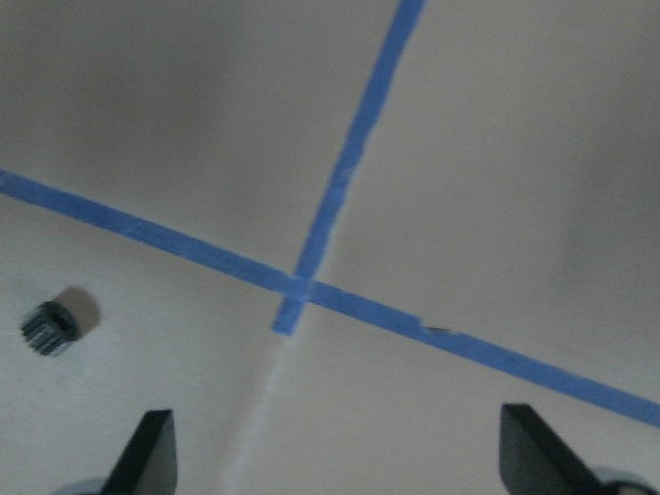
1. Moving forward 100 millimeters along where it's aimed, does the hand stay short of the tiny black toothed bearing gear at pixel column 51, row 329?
Nope
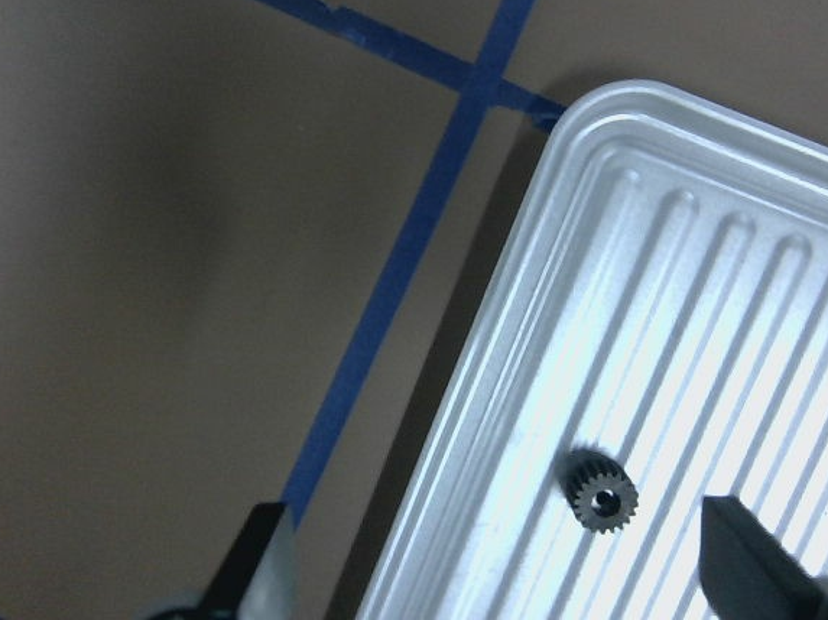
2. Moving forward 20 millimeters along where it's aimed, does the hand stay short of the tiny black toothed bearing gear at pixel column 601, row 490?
Yep
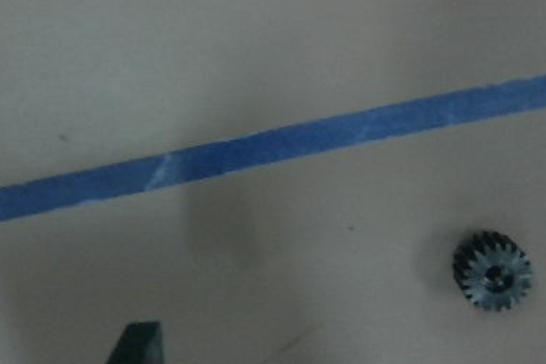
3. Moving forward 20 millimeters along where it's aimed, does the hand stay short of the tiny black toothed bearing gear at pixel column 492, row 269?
Yep
